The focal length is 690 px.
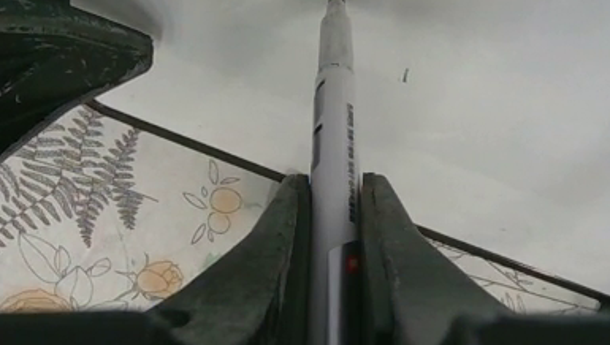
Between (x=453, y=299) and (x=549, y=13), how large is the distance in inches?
4.43

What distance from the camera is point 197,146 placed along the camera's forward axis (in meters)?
0.272

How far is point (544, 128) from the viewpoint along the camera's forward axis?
0.206 meters

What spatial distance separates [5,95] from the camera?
6.89 inches

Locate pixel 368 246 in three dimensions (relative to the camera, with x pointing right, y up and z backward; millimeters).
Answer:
(10, -11, -105)

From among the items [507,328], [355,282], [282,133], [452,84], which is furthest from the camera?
[282,133]

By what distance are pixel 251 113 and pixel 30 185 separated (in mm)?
111

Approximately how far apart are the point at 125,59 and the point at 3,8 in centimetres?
4.8

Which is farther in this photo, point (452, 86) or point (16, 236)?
point (16, 236)

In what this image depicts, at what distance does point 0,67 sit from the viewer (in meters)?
0.168

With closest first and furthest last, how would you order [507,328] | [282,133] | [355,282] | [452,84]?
[507,328] → [355,282] → [452,84] → [282,133]

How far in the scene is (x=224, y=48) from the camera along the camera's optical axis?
0.212m

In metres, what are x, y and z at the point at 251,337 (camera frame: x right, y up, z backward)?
(-0.005, -0.015, -0.064)

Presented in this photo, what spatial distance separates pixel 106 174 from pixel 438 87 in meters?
0.151

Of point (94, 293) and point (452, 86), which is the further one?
point (94, 293)

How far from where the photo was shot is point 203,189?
29.1 cm

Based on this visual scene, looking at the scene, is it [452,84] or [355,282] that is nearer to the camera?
[355,282]

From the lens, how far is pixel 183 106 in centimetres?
24.5

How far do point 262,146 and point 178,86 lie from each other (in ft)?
0.126

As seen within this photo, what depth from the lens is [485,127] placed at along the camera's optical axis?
213mm

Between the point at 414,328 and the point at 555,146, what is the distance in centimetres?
15.8

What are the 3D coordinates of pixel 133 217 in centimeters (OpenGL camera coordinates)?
(-7.1, -1.8, -29.3)

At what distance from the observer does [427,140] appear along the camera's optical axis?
0.742ft
